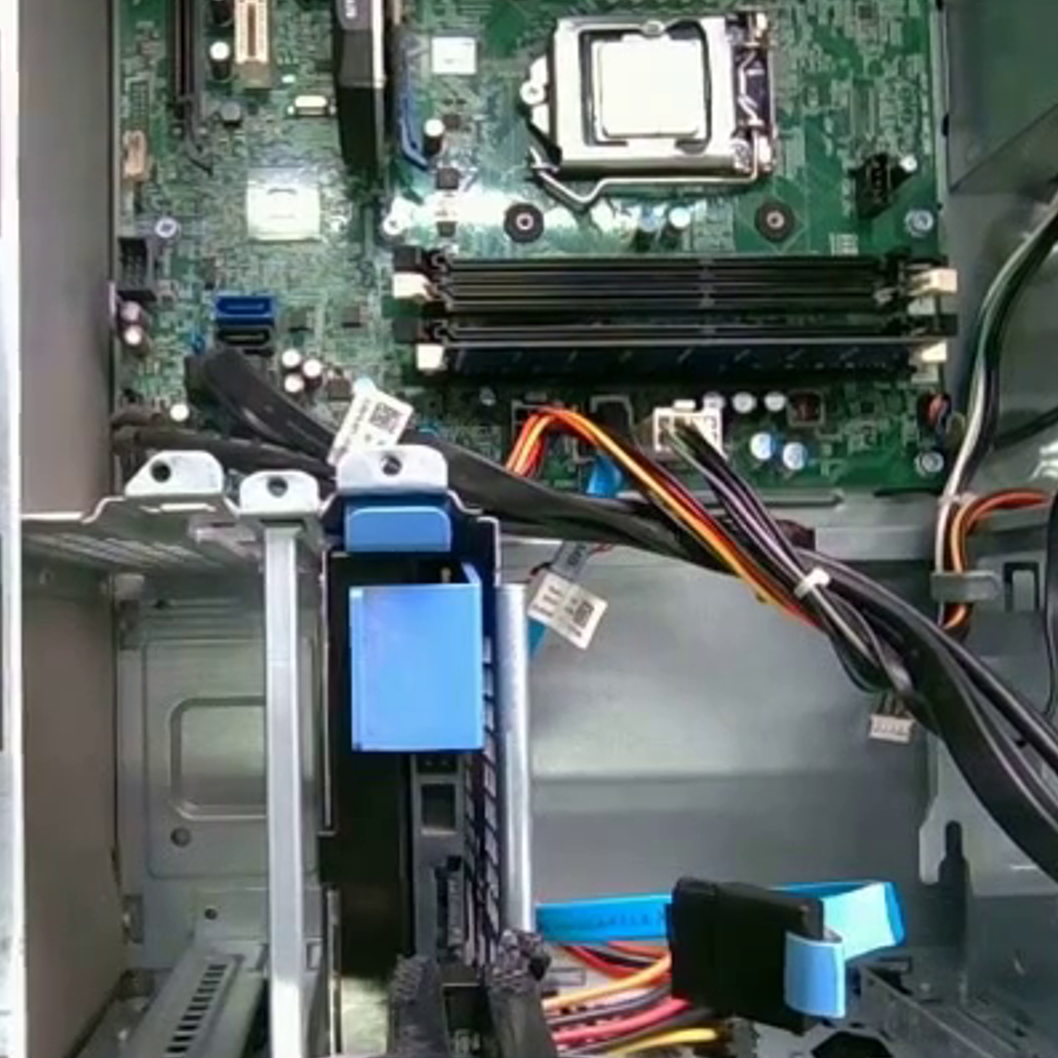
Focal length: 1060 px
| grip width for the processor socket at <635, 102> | 4.9 cm |
